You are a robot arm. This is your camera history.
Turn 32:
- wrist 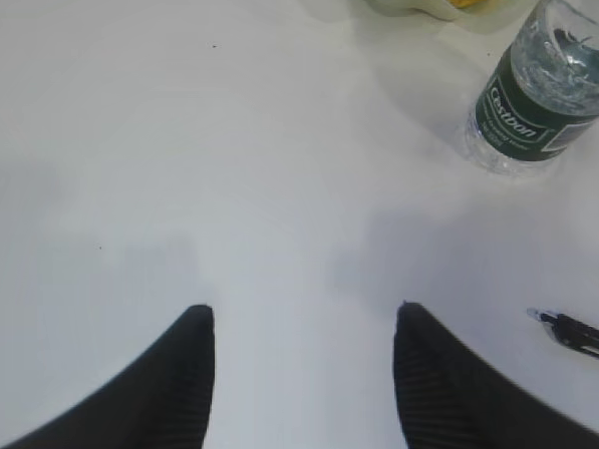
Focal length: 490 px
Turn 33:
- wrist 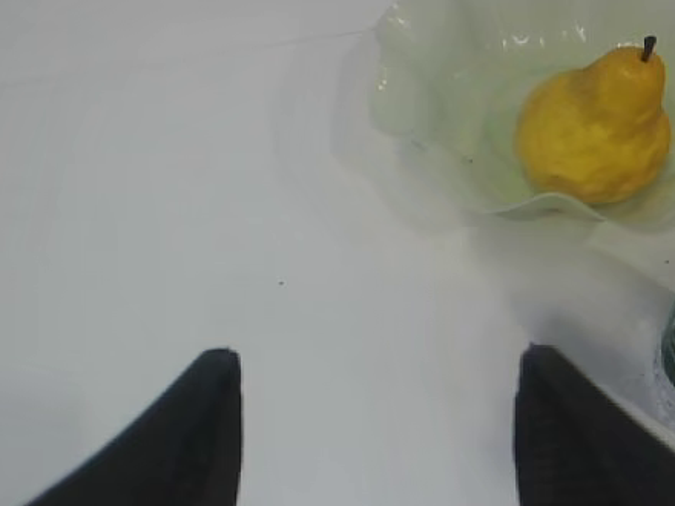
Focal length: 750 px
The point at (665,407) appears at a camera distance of 0.325 meters.
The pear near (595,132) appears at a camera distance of 0.345 meters.
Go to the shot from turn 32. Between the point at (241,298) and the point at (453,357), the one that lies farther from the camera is the point at (241,298).
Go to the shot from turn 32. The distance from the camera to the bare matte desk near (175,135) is 0.329 meters.
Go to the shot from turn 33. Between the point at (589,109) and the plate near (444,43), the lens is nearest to the point at (589,109).
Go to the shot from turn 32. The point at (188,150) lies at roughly 0.326 meters from the camera.
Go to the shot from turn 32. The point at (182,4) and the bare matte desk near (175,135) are 0.107 meters apart.
